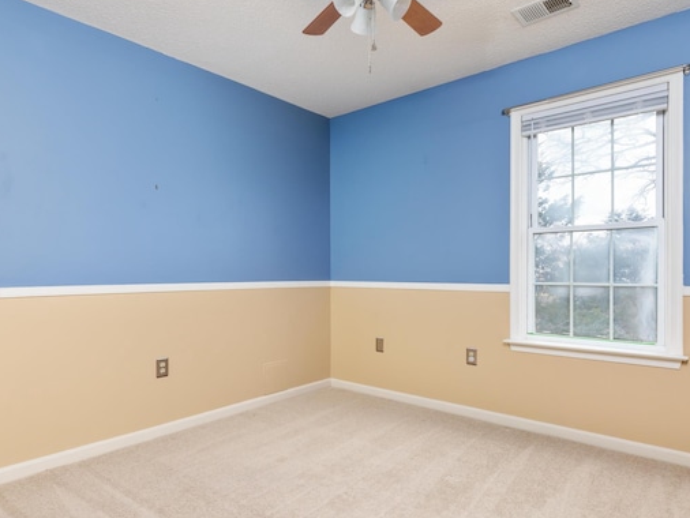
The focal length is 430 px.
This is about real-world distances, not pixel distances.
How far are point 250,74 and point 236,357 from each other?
2.17 meters

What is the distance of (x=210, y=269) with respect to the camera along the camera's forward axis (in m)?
3.19

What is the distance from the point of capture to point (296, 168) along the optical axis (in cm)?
388

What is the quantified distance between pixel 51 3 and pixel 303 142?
201 centimetres

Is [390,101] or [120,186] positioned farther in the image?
[390,101]

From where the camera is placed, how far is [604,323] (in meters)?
2.78

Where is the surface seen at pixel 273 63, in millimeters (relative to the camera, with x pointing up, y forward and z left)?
(1385, 3090, 510)

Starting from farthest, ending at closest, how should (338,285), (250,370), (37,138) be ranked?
(338,285) → (250,370) → (37,138)

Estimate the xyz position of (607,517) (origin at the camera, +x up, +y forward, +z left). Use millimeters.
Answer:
(-1162, 1864, -1179)

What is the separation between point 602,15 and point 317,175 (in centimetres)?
241

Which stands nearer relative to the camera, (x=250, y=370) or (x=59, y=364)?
(x=59, y=364)

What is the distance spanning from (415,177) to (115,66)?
2270 mm

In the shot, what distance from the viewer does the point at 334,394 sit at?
382cm

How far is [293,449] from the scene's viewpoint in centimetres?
260

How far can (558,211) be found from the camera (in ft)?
9.82

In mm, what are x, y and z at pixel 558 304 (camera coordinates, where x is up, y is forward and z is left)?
(-323, 2978, -1495)

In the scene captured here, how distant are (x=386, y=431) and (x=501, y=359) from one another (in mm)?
986

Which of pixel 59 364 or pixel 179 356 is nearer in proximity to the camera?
pixel 59 364

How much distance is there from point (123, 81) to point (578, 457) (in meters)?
3.64

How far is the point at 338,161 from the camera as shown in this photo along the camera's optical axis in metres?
4.15

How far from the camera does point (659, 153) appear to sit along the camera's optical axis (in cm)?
261

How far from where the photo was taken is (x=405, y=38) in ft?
9.03

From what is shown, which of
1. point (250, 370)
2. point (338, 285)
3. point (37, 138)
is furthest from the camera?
point (338, 285)
